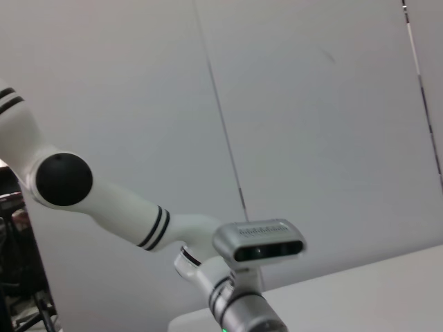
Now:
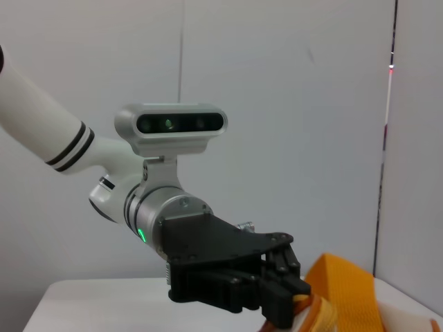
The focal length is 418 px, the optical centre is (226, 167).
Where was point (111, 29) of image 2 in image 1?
[155, 98]
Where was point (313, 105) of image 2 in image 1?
[348, 102]
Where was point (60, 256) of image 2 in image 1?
[169, 297]
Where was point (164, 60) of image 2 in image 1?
[205, 108]
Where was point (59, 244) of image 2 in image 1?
[165, 287]
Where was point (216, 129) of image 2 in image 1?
moved
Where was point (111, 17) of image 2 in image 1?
[151, 88]
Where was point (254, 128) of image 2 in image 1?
[300, 140]
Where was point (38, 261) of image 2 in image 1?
[153, 306]
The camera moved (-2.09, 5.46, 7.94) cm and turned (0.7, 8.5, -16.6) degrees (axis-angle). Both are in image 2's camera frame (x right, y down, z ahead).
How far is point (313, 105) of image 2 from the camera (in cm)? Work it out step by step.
Same point in image 1: (348, 102)
Lens distortion: small
Without the rotation = (348, 102) rotated by (-0.7, -8.5, 16.6) degrees = (296, 137)
Shift in y = 137 − 105 = 32 px
Pixels from centre = 137 − 167 = -30 px
Depth = (focal length × move down − pixels from centre × move ahead) ÷ shift = (418 × 5.46 − (-30) × 7.94) ÷ 32 = (2282.28 − (-238.2)) ÷ 32 = 2520.48 ÷ 32 = 78.8 cm
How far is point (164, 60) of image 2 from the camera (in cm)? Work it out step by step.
Same point in image 1: (205, 108)
Lens distortion: small
Without the rotation = (205, 108) rotated by (-0.7, -8.5, 16.6) degrees = (160, 100)
Shift in y = 100 − 60 = 40 px
Pixels from centre = 100 − 167 = -67 px
Depth = (focal length × move down − pixels from centre × move ahead) ÷ shift = (418 × 5.46 − (-67) × 7.94) ÷ 40 = (2282.28 − (-531.98)) ÷ 40 = 2814.26 ÷ 40 = 70.4 cm
